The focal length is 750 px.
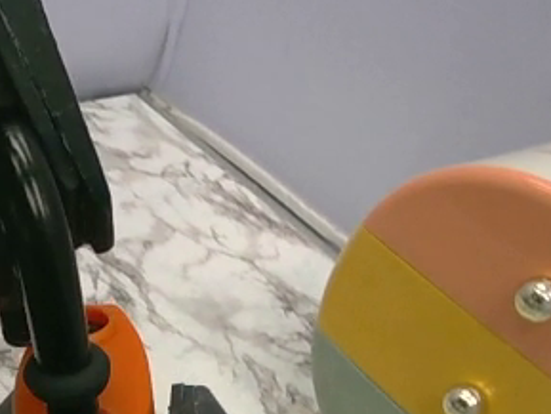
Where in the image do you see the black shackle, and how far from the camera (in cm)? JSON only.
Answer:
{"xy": [33, 254], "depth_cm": 8.3}

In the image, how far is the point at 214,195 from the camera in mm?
769

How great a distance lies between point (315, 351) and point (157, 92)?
528mm

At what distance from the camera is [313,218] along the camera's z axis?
784mm

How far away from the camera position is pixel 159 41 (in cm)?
92.2

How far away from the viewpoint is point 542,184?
379 mm

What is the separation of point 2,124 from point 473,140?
0.603 m

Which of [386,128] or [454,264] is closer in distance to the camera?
[454,264]

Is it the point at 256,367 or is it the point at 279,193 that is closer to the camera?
the point at 256,367

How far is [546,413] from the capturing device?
385 mm

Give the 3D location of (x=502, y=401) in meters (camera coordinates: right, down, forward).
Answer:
(0.116, 0.101, 0.401)

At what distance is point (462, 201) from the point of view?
405 millimetres

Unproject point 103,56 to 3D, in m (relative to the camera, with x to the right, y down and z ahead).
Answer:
(-0.200, -0.175, 0.880)

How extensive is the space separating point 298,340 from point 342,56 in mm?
276

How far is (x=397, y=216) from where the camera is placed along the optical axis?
43.4cm

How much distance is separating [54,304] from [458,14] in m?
0.607

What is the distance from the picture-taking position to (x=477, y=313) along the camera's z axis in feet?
1.329

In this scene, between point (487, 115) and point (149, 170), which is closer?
point (487, 115)
